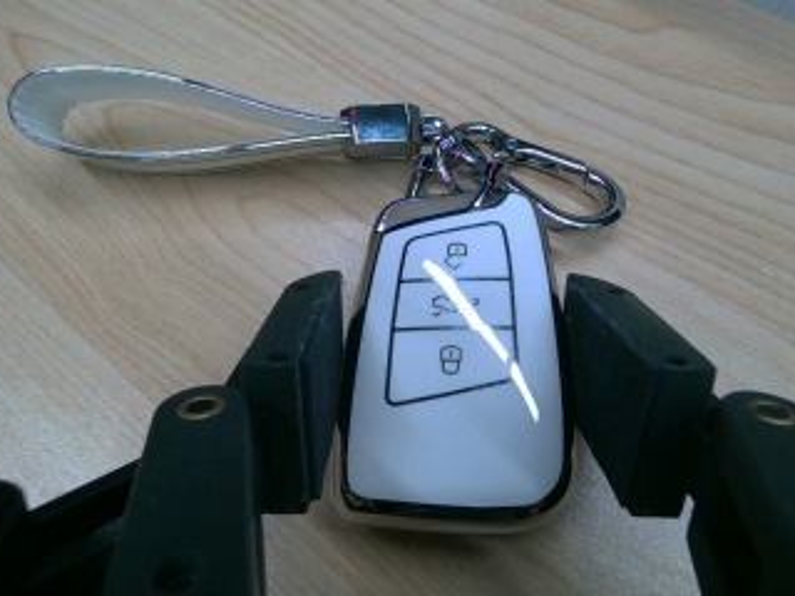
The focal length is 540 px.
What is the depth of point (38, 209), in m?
0.128
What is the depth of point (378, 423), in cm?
8.0
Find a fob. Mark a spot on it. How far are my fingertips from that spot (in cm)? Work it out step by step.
Where the fingertips would meet: at (451, 329), depth ≈ 11.2 cm
Fob: at (455, 418), depth ≈ 7.9 cm
Forward = object depth - fingertip depth = 7.9 - 11.2 = -3.3 cm
Right of the fingertips ≈ -0.2 cm
Down from the fingertips ≈ 1.1 cm
Total distance = √(forward² + right² + down²) = √((-3.3)² + (-0.2)² + 1.1²) = 3.5 cm
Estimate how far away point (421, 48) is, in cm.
15.6
